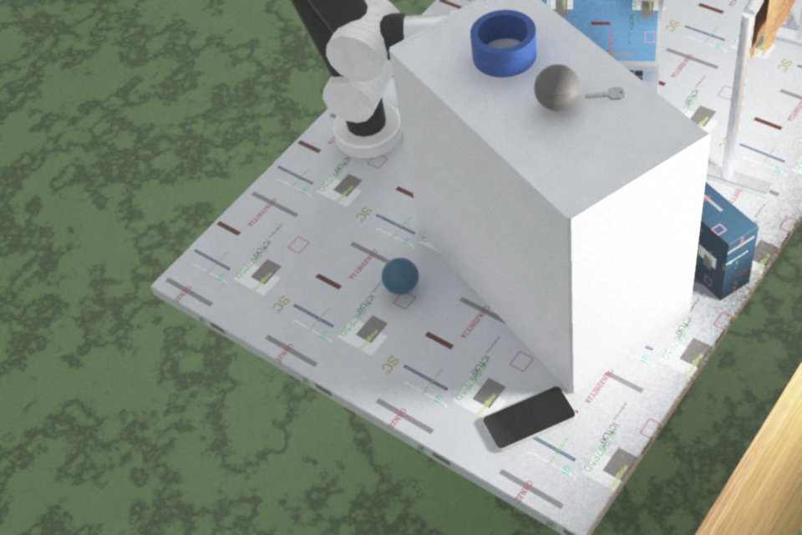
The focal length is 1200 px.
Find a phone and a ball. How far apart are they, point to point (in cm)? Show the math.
Phone: pixel (529, 418), depth ≈ 193.7 cm
Ball: pixel (557, 87), depth ≈ 170.1 cm
Gap across the image ≈ 49.9 cm
Depth gap = 193.7 - 170.1 = 23.6 cm
Distance = √(gap across the image² + depth gap²) = √(49.9² + 23.6²) = 55.2 cm
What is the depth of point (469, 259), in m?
2.058
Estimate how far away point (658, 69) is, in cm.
239.1
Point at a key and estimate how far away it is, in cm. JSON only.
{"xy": [611, 94], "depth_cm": 175.5}
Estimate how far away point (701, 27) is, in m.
2.470
